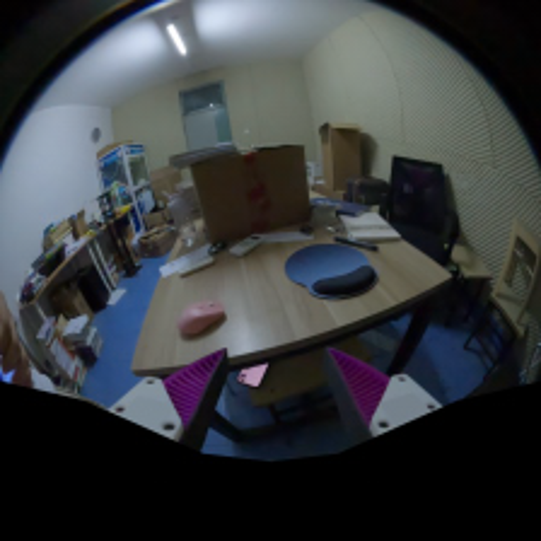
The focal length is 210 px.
How far into the scene is the table at (291, 327), counting from the camera? Measure in meters.

0.39 meters

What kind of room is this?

A cluttered office or workroom

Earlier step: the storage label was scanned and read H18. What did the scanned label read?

H18

For my depth test, please say which of pixel (421, 358) and pixel (114, 225) is the farther object.

pixel (114, 225)

Need depth of pixel (204, 303) from the camera. Measure in meters.

0.45 meters

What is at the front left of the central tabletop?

It's a pink computer mouse.

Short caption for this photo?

Gripper facing a cluttered desk

